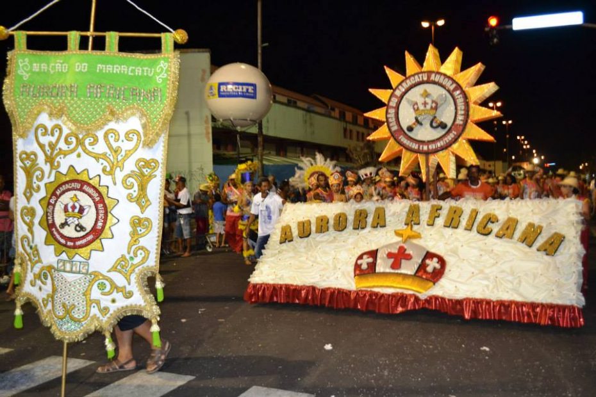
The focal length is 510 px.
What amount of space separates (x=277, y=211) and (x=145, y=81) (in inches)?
222

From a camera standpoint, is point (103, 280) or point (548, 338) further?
point (548, 338)

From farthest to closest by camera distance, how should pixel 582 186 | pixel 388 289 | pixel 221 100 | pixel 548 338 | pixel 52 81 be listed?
pixel 582 186 → pixel 221 100 → pixel 388 289 → pixel 548 338 → pixel 52 81

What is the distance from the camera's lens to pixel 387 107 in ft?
24.5

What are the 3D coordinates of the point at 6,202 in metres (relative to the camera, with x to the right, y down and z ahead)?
(-5.16, 0.06, 8.94)

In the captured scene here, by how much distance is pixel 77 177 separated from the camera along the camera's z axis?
3932mm

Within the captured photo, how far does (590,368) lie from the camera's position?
4.68 metres

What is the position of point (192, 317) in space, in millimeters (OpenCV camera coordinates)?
(-1422, 1612, 6824)

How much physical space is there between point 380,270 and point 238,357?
244 cm

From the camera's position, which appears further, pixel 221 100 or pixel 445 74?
pixel 221 100

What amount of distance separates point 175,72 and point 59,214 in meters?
1.44

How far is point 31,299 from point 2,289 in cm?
570

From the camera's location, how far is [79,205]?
13.0ft

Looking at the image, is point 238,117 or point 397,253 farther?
point 238,117

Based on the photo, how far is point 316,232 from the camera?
7504 mm

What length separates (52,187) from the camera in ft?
12.9

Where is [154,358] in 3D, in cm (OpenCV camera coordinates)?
(-137, 152, 482)

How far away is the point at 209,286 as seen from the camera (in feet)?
29.2

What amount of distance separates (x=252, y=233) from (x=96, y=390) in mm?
7264

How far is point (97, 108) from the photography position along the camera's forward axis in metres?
3.97

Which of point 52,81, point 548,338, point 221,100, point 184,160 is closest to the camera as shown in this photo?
point 52,81

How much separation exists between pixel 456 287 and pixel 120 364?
13.2 ft

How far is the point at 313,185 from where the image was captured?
10.2 meters
